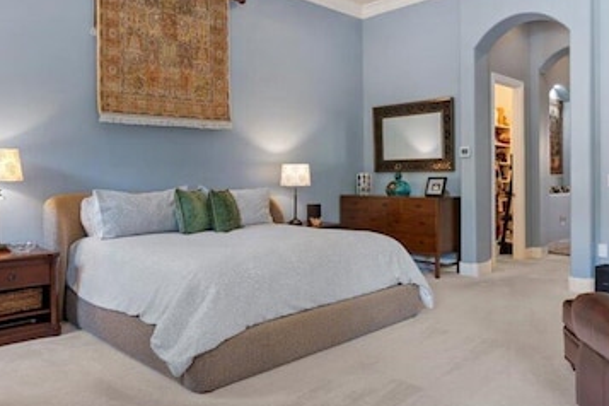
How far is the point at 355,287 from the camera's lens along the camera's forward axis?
3457 mm

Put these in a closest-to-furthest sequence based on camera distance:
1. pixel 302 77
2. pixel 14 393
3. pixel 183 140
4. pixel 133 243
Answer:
pixel 14 393
pixel 133 243
pixel 183 140
pixel 302 77

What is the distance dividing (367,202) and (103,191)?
2917mm

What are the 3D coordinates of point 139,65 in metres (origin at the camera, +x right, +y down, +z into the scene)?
(-1.43, -1.22, 4.49)

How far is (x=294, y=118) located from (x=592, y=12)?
325 centimetres

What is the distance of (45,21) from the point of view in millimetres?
4081

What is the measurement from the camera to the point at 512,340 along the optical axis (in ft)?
10.8

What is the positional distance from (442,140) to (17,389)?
4.49 metres

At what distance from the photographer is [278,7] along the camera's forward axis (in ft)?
18.2

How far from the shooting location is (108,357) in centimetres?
329

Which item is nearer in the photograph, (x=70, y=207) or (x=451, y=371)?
(x=451, y=371)

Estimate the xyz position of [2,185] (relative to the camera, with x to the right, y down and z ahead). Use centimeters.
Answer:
(-223, -15, 399)

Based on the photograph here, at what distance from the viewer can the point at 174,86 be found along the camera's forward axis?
4718mm

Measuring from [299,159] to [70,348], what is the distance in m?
3.14

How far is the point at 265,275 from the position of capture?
9.68ft

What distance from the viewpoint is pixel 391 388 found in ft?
8.72

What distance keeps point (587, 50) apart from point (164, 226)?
4.06 metres

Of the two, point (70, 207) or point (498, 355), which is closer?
point (498, 355)

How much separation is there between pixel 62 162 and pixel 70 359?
168cm

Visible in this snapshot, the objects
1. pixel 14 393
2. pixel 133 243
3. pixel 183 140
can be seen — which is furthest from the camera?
pixel 183 140

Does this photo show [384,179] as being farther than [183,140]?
Yes

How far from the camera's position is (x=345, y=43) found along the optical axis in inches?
248

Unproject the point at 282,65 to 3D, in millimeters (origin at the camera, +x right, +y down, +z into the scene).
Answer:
(-234, -1567, 5624)
